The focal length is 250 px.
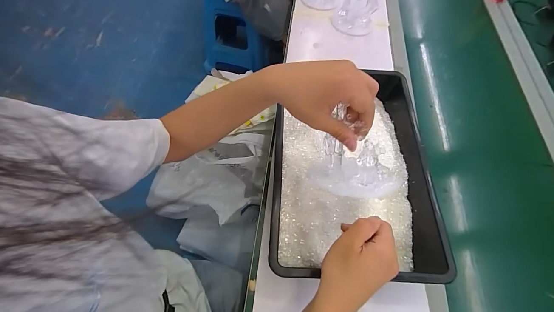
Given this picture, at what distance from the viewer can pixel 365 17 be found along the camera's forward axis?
29.91 inches

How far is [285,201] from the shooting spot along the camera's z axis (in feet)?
1.470

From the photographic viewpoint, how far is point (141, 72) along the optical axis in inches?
71.91

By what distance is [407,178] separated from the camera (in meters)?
0.485

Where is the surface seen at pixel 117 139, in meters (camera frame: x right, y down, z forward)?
(-0.216, -0.022, 0.338)

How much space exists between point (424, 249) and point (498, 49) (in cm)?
77.1

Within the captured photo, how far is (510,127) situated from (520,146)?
0.067 meters

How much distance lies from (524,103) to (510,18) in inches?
13.55

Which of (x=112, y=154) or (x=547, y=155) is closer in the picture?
(x=112, y=154)

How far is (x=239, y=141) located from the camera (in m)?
0.833

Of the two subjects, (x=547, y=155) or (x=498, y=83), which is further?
(x=498, y=83)

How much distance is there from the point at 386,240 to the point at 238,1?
1.179m

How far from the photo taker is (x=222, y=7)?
1.221 m

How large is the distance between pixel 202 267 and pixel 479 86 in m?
0.962

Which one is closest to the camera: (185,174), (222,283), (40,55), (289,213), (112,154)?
(112,154)

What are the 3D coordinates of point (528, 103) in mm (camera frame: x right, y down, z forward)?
(683, -142, 681)

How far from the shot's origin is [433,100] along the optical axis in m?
0.651

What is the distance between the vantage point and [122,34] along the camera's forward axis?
73.43 inches

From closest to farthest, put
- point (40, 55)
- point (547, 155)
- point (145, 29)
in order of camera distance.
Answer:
point (547, 155)
point (40, 55)
point (145, 29)

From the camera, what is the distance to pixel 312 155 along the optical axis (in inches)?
18.58

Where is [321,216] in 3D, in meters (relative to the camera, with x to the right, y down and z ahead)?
(0.079, 0.107, 0.447)

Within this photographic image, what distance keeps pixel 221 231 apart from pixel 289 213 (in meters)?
0.665

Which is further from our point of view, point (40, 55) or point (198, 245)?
point (40, 55)
